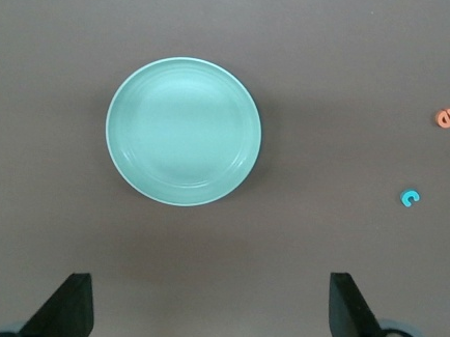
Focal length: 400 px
The alignment correction needed for the green plate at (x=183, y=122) in the gripper frame is 6.2 centimeters to the left and 3.9 centimeters up.
Measured along the approach axis, the fingertips are short of the green plate by 37.1 centimeters.
